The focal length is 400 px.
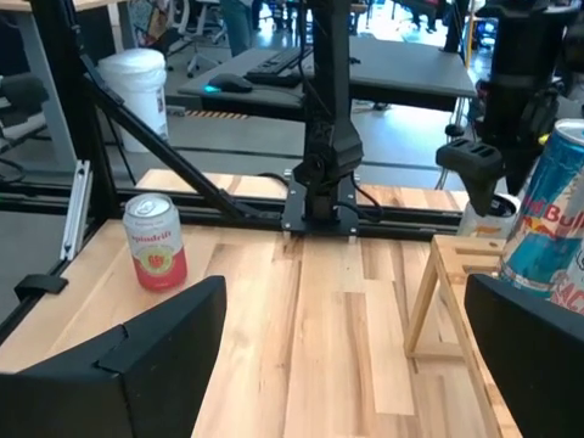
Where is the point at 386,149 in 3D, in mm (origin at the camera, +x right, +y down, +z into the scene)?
(715, -527, 2944)

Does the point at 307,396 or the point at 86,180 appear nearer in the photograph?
the point at 307,396

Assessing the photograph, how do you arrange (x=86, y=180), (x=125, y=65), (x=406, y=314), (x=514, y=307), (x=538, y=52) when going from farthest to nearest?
1. (x=125, y=65)
2. (x=86, y=180)
3. (x=406, y=314)
4. (x=538, y=52)
5. (x=514, y=307)

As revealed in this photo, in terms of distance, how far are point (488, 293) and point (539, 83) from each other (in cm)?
35.3

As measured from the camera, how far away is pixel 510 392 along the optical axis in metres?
0.084

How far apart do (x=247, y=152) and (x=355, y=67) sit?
6.186 ft

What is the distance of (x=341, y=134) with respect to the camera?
1.807ft

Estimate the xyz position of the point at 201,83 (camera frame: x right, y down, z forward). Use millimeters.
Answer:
(-252, -381, 1122)

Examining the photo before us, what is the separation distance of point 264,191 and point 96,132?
0.302 meters

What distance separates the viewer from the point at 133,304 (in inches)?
20.67

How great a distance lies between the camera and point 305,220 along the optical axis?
65.4cm

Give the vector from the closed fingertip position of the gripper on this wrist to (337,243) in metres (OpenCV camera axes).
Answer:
(0.060, 0.022, 0.539)

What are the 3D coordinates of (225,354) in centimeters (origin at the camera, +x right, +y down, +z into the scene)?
(-7.7, 15.9, 46.4)

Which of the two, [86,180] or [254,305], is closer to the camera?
[254,305]

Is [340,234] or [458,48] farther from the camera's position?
[458,48]

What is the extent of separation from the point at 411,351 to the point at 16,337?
0.467 meters

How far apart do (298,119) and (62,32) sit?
0.625m

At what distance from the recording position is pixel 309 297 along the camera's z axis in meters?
0.545

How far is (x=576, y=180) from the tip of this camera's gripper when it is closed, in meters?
0.229

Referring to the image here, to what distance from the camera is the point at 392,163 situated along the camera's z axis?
2.748m

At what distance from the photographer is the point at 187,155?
9.104ft

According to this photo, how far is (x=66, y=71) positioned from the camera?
0.545 metres

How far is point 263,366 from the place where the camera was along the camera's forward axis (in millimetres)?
451

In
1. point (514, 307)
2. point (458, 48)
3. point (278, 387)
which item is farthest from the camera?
point (458, 48)

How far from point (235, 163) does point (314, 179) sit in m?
2.164

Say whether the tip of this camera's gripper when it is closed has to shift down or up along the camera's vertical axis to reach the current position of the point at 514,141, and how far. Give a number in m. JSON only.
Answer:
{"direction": "up", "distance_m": 0.098}

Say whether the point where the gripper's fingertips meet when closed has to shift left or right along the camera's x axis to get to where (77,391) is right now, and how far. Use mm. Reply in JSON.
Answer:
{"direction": "left", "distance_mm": 44}
